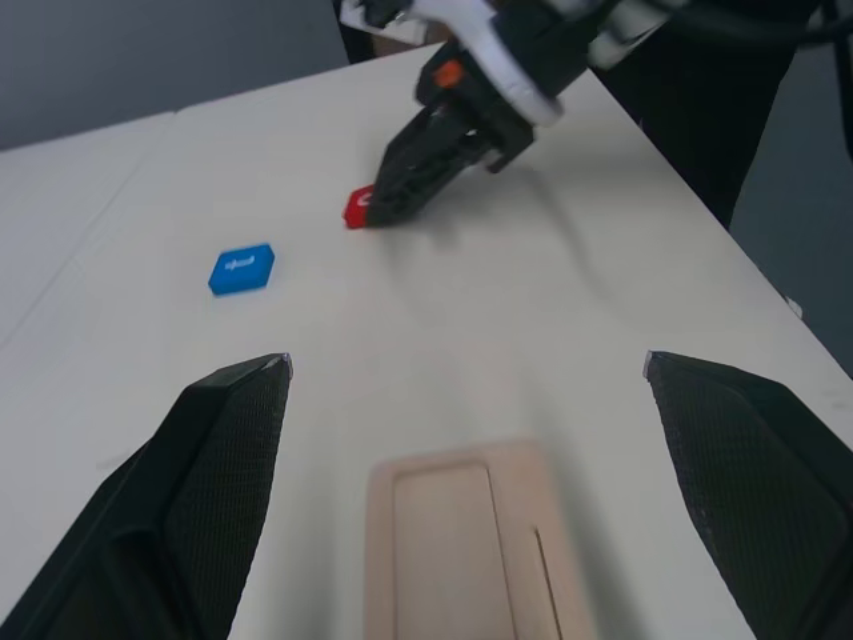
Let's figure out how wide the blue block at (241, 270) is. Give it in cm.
3.5 cm.
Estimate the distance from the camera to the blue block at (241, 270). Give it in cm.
29.1 cm.
